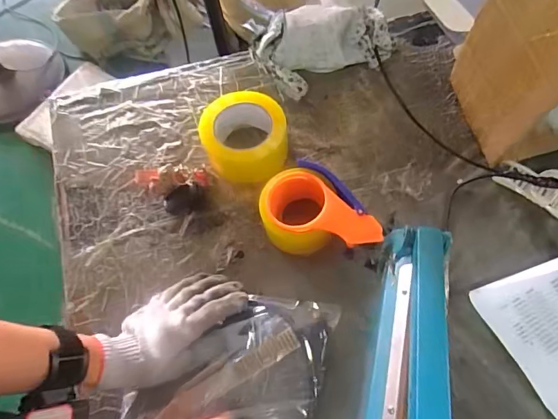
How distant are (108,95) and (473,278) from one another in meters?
0.61

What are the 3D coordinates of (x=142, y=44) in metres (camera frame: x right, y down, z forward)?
(-0.513, -0.633, 1.663)

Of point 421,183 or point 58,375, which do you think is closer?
point 58,375

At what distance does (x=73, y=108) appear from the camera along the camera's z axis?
678 mm

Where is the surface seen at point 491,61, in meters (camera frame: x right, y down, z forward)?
(0.278, -0.192, 0.518)

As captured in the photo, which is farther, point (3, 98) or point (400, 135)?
point (3, 98)

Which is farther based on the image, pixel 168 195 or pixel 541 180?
pixel 168 195

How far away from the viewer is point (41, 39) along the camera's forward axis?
1704 millimetres

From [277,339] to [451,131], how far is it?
412mm

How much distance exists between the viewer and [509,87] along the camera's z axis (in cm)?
49.6

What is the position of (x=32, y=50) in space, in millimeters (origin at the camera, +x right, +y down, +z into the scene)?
(-937, -611, 1709)

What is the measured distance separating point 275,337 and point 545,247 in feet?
1.24

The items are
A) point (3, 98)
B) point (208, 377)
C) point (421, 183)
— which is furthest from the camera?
point (3, 98)

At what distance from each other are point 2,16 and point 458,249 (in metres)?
1.98

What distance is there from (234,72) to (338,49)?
17.3 cm

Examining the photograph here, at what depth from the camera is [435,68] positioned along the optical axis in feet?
2.24

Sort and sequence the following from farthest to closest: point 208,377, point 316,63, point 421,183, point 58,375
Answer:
1. point 316,63
2. point 421,183
3. point 208,377
4. point 58,375

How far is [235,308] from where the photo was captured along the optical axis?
1.612ft

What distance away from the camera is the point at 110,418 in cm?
49.1

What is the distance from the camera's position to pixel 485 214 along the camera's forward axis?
0.56 meters

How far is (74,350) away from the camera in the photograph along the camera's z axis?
423 mm

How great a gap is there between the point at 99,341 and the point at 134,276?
110mm

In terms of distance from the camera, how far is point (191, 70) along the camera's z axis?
69.7 centimetres
